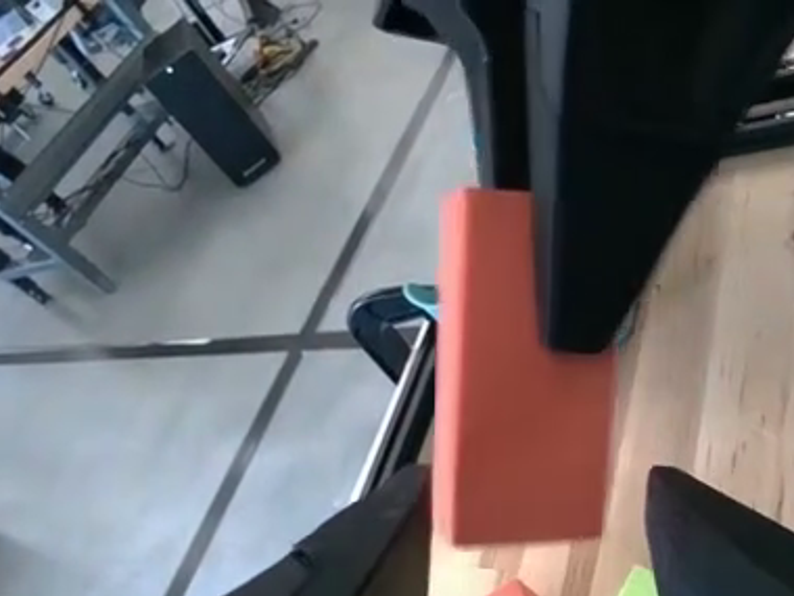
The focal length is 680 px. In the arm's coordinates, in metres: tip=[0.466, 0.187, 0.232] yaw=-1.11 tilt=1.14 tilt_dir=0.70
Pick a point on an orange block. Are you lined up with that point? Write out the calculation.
Orange block: at (523, 398)
Spot straight below the gripper: (551, 500)
Error right in the image ≈ 0.004 m
Error up in the image ≈ 0.007 m
Image right, in the arm's axes = (cos(yaw), sin(yaw)) = (cos(-1.11), sin(-1.11)) = (0.445, -0.896)
Image up, in the arm's axes = (-sin(yaw), cos(yaw)) = (0.896, 0.445)
Move = error right · image right + error up · image up = 0.004 · (0.445, -0.896) + 0.007 · (0.896, 0.445) = (0.008, 0.000) m
Goal = tip + move = (0.466, 0.187) + (0.008, 0.000) = (0.474, 0.187) m
Length of the move = √(0.008² + 0.000²) = 0.008 m
Lined up (within 0.02 m)? 0.008 < 0.02, so yes
